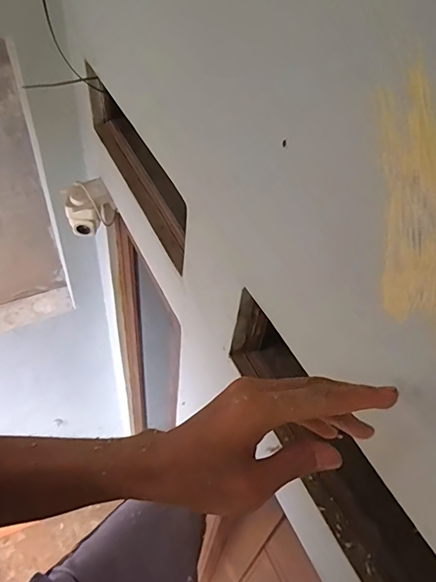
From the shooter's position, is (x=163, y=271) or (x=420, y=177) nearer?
(x=420, y=177)

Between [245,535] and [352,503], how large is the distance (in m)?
1.11

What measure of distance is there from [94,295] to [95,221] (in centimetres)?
55.5

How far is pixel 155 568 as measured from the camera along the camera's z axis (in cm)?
58.5

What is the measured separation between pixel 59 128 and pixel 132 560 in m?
1.03

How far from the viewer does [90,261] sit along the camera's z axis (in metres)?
1.50

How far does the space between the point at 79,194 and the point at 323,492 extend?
796mm

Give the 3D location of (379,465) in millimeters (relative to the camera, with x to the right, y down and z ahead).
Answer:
(119, 130, 349)

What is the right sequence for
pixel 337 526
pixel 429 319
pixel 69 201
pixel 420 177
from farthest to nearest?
pixel 69 201 > pixel 337 526 > pixel 429 319 > pixel 420 177

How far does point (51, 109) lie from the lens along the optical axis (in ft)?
3.68

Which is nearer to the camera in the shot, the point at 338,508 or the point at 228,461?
the point at 228,461

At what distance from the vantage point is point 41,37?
3.346 ft

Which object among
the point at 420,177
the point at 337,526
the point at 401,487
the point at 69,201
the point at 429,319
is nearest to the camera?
the point at 420,177

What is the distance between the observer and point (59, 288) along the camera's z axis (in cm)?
162.0

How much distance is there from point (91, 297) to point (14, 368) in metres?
0.39

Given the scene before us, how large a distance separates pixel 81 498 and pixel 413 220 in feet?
1.00

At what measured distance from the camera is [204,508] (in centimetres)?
28.0

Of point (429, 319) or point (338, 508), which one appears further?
point (338, 508)

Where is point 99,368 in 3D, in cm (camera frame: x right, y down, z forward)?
(-44.5, 28.8, 171.5)

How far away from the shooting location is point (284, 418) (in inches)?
10.89

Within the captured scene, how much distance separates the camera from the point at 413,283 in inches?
11.44

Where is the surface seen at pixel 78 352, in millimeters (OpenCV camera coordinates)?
(-511, 224, 1666)

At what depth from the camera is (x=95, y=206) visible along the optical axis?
3.324ft
